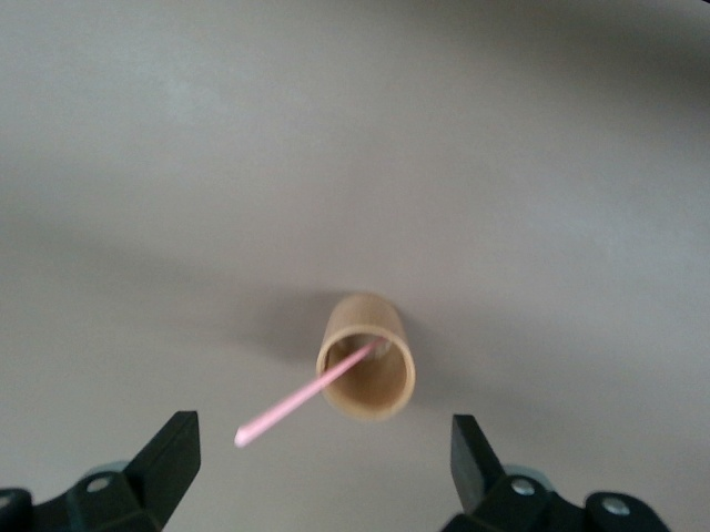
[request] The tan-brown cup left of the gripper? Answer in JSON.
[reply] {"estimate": false}
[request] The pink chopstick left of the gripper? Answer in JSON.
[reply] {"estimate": true}
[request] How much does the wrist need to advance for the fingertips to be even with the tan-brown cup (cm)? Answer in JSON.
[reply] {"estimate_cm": 23.0}
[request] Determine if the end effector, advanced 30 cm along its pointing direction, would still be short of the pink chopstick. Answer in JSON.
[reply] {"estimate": false}
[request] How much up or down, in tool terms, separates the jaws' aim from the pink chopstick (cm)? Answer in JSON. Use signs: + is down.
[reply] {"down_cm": 6.6}
